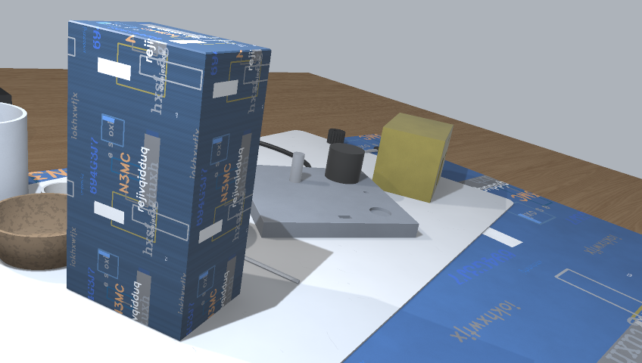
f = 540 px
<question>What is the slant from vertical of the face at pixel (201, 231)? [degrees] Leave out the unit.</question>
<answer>0</answer>
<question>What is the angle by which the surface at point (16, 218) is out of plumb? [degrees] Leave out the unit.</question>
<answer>15</answer>
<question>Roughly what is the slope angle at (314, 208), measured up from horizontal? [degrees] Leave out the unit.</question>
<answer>0</answer>
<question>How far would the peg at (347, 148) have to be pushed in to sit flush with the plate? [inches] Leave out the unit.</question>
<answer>1.4</answer>
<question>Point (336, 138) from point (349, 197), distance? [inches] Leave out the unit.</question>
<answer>10.0</answer>
